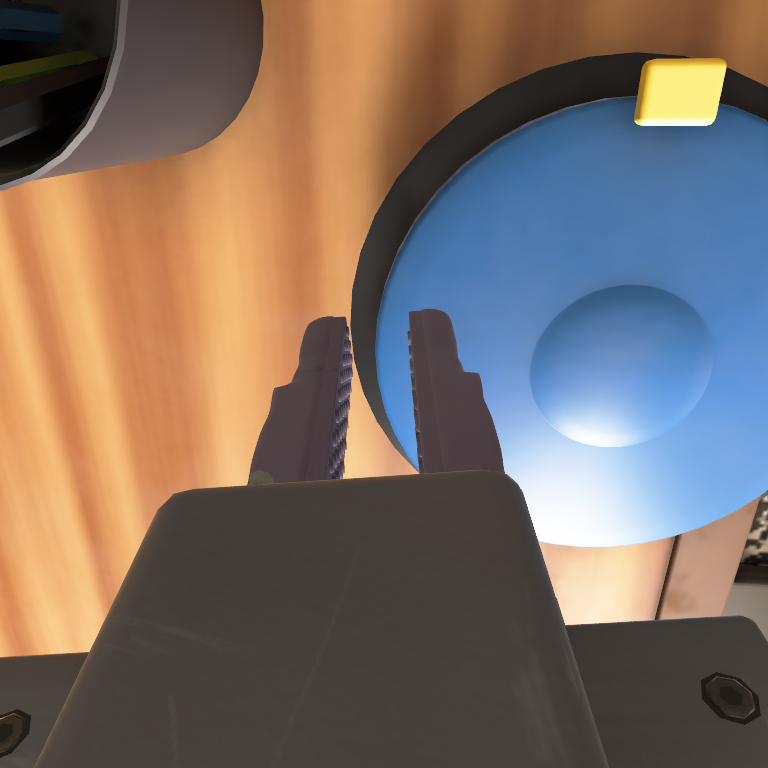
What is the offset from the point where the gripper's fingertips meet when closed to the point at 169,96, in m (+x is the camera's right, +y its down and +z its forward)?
(-0.054, -0.062, -0.015)

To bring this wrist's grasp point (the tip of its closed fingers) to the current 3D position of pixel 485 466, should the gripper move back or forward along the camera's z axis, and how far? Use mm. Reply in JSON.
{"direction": "back", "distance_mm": 67}

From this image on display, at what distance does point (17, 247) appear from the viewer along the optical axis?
0.807 ft

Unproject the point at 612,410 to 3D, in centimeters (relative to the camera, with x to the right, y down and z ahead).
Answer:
(7.9, 0.9, 20.6)

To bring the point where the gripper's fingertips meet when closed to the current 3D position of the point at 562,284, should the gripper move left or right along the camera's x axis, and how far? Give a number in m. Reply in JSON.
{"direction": "right", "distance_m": 0.059}

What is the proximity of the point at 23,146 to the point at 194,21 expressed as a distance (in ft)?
0.231

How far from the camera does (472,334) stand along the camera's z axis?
206 mm

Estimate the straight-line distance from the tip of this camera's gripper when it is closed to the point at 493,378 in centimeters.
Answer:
5.9

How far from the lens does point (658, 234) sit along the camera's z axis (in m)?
0.186

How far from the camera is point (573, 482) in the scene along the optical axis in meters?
0.227

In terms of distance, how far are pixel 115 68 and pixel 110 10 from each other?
0.363ft

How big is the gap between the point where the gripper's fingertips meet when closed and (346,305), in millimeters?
79

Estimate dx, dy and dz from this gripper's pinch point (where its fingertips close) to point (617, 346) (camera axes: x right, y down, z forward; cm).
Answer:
(7.8, 0.0, 2.8)

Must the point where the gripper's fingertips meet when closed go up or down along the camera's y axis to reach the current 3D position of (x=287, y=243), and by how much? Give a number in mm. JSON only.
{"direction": "up", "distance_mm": 43}

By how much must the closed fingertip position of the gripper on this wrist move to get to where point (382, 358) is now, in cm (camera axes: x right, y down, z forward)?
(0.1, 0.3, 5.1)

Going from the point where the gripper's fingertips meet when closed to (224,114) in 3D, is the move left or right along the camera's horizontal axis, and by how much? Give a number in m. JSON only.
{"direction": "left", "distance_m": 0.053}

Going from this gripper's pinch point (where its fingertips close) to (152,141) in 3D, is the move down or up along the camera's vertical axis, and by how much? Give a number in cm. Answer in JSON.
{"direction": "up", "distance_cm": 5.6}

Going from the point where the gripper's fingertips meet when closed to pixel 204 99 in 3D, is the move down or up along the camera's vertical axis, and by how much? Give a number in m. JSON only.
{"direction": "up", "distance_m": 0.072}

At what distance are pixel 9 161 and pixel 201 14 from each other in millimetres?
66

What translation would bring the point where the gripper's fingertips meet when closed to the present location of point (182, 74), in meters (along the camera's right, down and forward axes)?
(-0.051, -0.067, -0.014)
